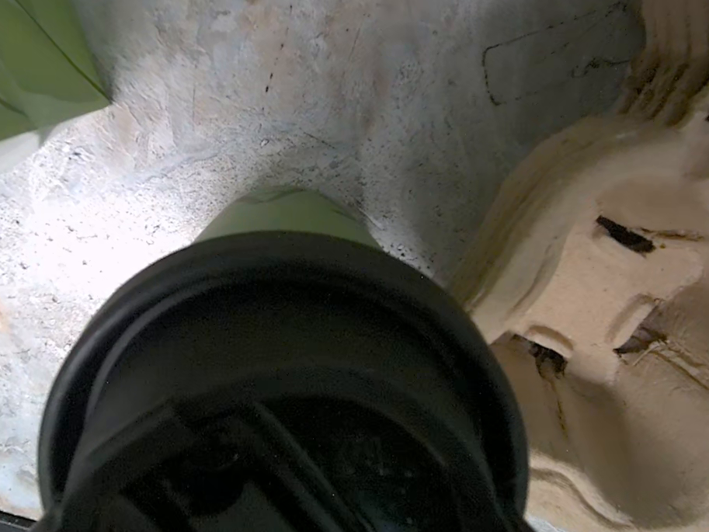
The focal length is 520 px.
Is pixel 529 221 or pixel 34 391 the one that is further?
pixel 34 391

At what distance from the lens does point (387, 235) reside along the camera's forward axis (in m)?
0.198

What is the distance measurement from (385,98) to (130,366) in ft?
0.432

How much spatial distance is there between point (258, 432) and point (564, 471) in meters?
0.122

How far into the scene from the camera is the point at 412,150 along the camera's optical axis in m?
0.189

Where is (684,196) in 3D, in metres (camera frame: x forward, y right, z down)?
(0.149, 0.083, -0.017)

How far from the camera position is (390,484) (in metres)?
0.082

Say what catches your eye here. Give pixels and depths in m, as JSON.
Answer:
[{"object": "black sip lid", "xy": [276, 335], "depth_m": 0.076}, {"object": "pulp carrier", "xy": [680, 253], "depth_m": 0.184}]

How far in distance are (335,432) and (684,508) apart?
14.6 centimetres

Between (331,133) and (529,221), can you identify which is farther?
(331,133)

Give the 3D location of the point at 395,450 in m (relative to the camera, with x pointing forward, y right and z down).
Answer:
(0.080, 0.005, 0.025)

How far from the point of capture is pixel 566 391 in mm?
194

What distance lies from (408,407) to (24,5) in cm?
13.3

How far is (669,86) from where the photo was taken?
0.139 metres

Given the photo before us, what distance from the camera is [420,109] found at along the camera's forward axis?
184 mm

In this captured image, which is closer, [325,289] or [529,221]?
[325,289]

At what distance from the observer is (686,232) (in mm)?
166

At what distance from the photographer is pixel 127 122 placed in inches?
6.81
